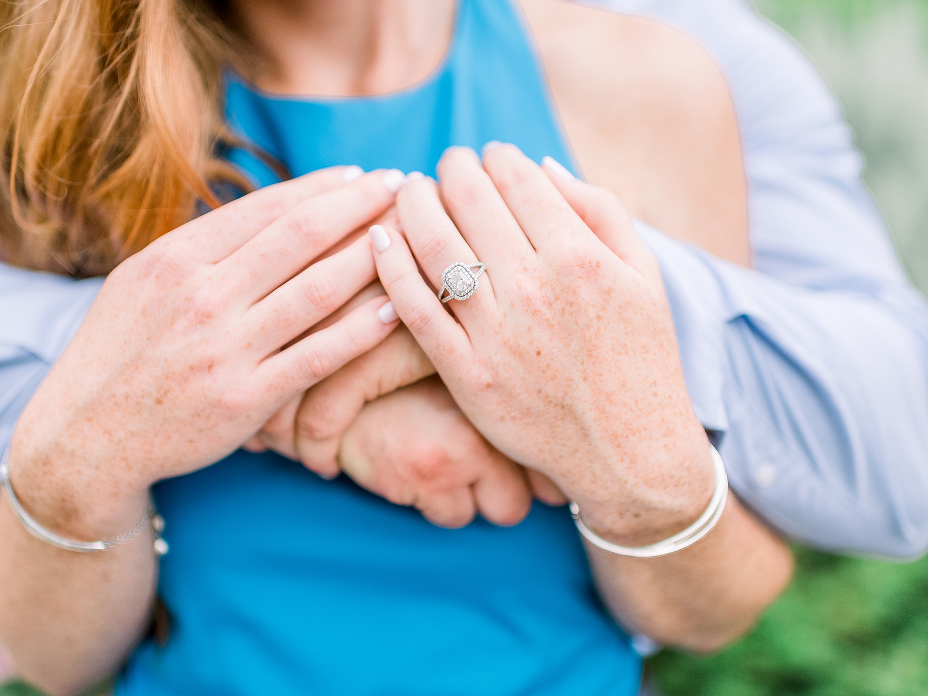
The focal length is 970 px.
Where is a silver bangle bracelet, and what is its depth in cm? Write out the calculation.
Pixel: (80, 543)
Endpoints: (9, 501), (169, 548)
Size in the image = √((169 − 9)² + (548 − 501)²) = 167 px
Physical size ≈ 6.0 cm
Distance = focal length × physical size ÷ size in the image = 970 × 6.0 ÷ 167 = 34.9 cm
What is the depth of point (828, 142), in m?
0.460
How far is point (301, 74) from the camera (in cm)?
41.5
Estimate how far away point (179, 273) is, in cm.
32.2
